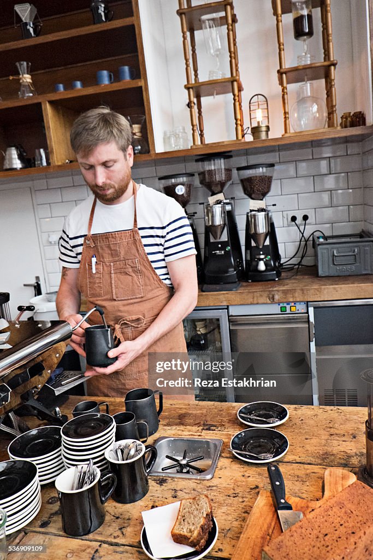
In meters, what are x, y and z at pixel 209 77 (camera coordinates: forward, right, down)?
(2.93, 0.15, -1.33)

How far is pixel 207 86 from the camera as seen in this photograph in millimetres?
2889

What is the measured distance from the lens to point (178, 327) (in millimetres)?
2133

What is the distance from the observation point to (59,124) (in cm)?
316

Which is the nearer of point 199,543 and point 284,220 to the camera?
point 199,543

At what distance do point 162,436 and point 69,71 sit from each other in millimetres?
2963

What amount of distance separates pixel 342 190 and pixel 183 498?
2.64m

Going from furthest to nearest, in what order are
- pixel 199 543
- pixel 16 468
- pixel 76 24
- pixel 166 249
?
pixel 76 24, pixel 166 249, pixel 16 468, pixel 199 543

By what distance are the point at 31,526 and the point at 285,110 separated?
2569 millimetres

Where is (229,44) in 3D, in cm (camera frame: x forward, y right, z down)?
(277, 26, -146)

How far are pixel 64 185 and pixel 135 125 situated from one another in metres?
0.88

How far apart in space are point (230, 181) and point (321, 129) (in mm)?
663

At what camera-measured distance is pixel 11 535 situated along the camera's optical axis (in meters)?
0.94

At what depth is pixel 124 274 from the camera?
2.07 meters

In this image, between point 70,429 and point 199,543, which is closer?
point 199,543

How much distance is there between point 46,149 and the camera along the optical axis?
11.4 feet

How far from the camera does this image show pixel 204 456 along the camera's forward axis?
119 cm

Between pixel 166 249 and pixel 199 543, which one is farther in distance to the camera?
pixel 166 249

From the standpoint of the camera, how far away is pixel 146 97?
2.86 meters

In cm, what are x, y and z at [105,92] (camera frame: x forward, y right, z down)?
(293, -53, -123)

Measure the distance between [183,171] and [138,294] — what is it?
1.57m

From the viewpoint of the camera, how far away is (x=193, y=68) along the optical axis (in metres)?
3.13

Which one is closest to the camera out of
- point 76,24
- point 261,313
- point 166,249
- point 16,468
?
point 16,468
